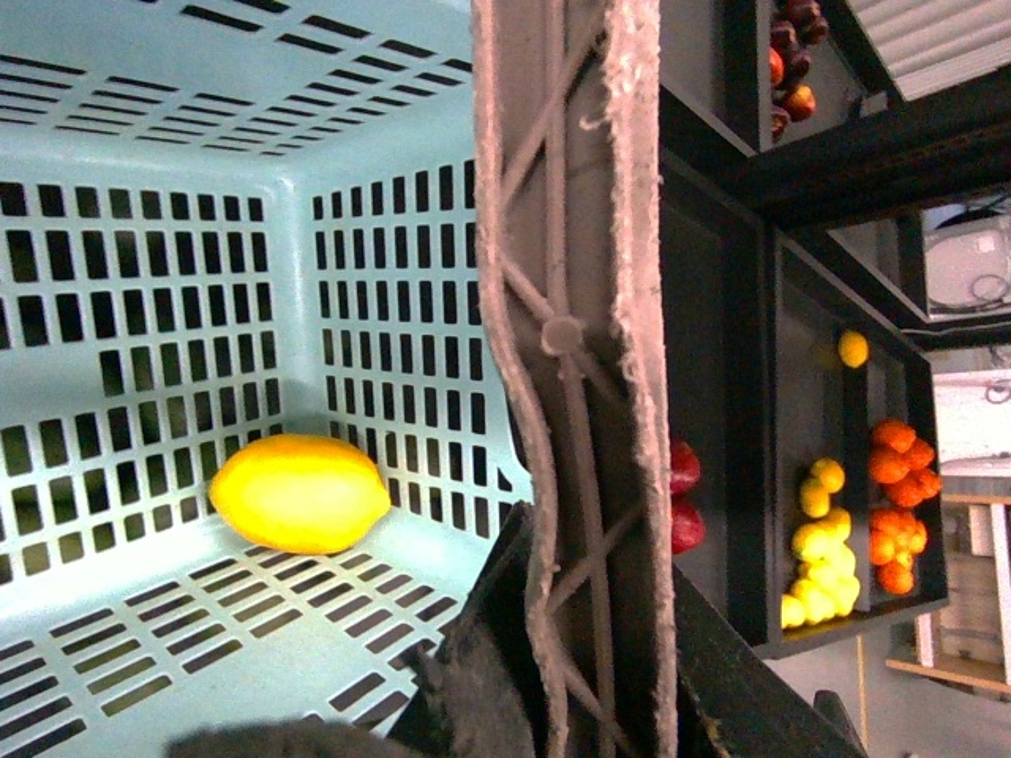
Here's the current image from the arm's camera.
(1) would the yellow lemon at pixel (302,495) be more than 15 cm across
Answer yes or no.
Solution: no
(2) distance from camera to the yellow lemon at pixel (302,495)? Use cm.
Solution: roughly 30.8 cm
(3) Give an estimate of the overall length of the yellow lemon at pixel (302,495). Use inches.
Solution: roughly 3.5 in
